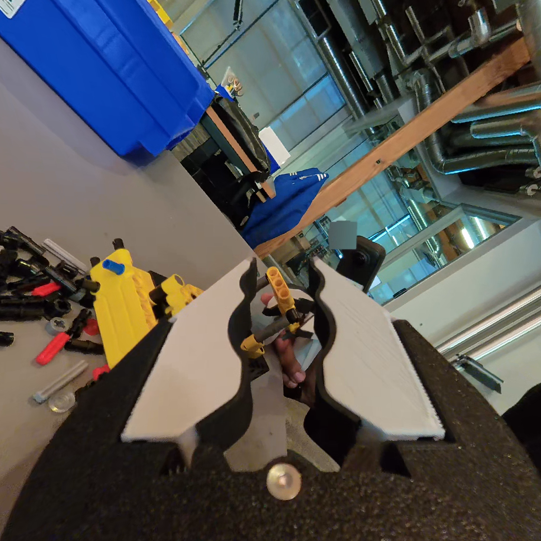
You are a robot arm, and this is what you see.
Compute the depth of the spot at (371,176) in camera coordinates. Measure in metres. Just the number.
2.66
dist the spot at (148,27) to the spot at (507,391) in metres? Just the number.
2.97
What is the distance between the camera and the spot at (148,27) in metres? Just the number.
0.25
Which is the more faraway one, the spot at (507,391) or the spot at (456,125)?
spot at (456,125)
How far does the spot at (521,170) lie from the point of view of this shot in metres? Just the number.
3.08
